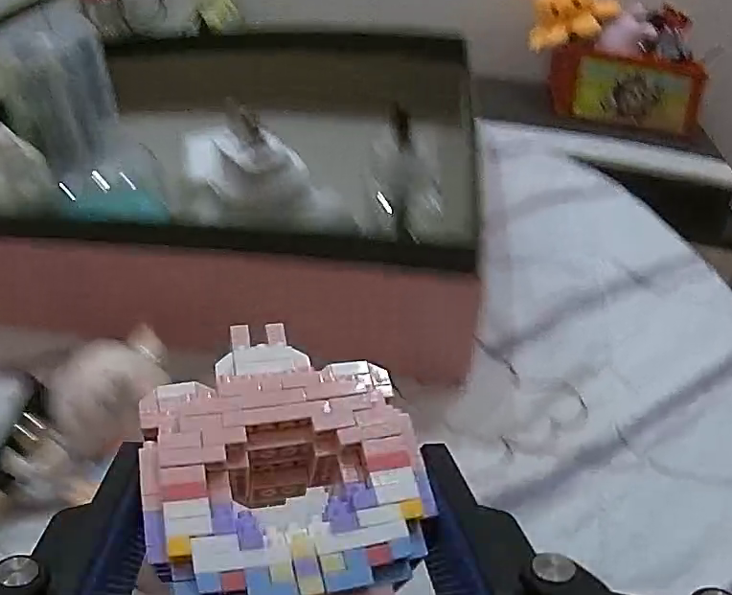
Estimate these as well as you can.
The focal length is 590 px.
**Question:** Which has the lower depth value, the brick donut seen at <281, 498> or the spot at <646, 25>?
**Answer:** It looks like the brick donut seen at <281, 498> is nearer.

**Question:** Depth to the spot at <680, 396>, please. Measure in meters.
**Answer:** Around 0.193 meters.

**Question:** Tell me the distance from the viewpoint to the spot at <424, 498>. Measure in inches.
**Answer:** I'd say 3.8 inches.

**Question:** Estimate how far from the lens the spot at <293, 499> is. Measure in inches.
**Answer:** Looks like 3.8 inches.

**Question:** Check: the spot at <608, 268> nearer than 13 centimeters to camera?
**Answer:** No

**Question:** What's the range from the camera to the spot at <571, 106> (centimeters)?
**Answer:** Estimated at 110.5 centimeters.

